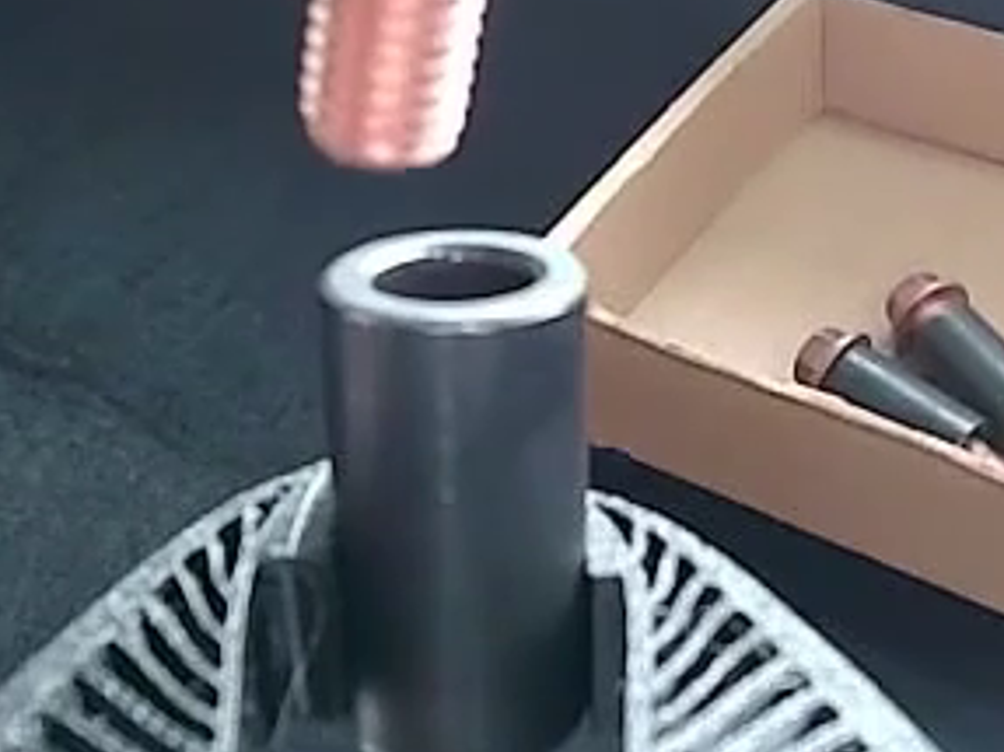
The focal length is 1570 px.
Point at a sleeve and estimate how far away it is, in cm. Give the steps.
Location: (446, 382)
Edge pixels: (334, 504), (583, 499)
Size in the image = √((583 − 334)² + (504 − 499)²) = 249 px
Actual size ≈ 1.9 cm
Distance from the camera = focal length × actual size / size in the image = 1570 × 1.9 / 249 = 12.0 cm
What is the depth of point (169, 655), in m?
0.108
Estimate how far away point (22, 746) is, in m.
0.095
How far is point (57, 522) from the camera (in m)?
0.349
